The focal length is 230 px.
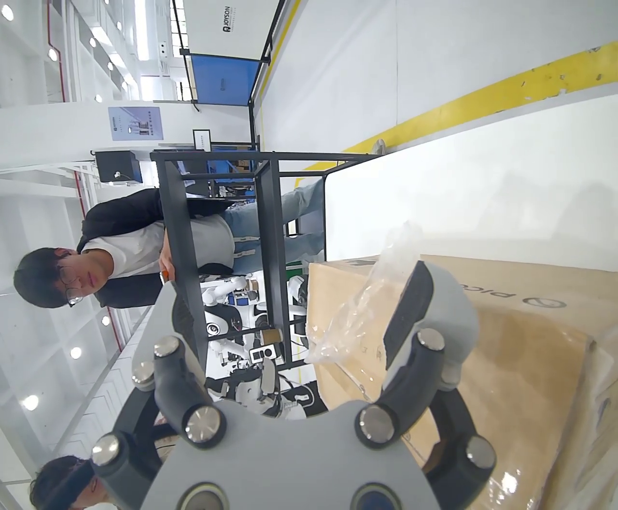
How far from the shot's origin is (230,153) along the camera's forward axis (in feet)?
2.049

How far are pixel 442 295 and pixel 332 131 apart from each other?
179.0 centimetres

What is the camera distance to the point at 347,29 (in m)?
1.328

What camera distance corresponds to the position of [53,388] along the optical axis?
3108mm

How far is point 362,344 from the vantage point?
0.227m

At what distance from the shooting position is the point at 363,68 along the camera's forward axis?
4.090 feet

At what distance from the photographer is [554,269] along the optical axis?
181mm

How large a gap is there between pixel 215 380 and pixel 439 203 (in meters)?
0.481

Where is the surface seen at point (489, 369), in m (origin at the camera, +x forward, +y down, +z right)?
(0.120, 0.059, 0.101)

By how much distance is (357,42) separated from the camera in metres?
1.263

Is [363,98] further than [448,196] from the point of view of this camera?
Yes

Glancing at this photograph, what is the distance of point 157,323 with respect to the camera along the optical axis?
0.094m

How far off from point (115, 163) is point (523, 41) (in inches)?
152.40

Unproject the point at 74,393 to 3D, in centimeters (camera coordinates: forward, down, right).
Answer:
(340.6, 208.8, -354.7)

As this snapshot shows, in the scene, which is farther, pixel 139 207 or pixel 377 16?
pixel 377 16

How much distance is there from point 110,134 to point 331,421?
4017mm

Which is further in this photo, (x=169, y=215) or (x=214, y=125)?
(x=214, y=125)

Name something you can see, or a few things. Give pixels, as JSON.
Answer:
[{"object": "box", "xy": [506, 347]}]
